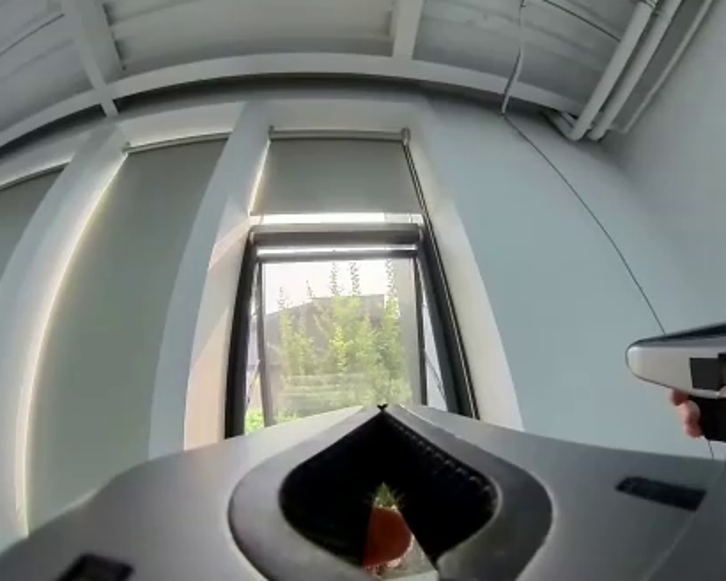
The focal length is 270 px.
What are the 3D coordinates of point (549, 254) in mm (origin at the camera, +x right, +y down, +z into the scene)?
(653, -122, 803)

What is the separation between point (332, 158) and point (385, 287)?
27.75 inches

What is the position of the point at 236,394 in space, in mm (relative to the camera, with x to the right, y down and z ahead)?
(-400, 328, 791)

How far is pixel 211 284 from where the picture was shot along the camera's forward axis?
0.704 m

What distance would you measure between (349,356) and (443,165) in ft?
2.929

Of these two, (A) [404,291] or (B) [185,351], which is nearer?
(B) [185,351]

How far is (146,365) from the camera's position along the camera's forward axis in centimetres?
76.1

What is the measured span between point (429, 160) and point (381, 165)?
0.923ft

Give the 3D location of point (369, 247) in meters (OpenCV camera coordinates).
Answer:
(0.025, -0.185, 1.128)

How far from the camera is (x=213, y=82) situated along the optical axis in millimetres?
1200

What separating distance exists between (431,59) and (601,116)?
1194 millimetres

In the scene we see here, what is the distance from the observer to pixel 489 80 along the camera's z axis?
115.5 cm

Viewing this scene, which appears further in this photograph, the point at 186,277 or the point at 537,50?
the point at 537,50

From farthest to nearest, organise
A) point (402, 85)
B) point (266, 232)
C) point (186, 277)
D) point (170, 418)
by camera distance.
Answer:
point (402, 85) → point (266, 232) → point (186, 277) → point (170, 418)

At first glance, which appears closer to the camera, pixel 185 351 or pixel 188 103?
pixel 185 351

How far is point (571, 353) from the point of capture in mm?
635

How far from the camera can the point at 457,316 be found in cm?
91.0

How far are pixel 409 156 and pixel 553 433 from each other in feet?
4.416

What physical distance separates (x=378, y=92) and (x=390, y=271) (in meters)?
1.000

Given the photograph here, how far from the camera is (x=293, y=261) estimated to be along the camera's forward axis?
44.67 inches

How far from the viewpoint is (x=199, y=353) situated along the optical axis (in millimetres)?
614

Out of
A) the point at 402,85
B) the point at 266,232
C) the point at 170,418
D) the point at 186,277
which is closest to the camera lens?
the point at 170,418

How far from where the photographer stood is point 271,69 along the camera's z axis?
1.092 meters
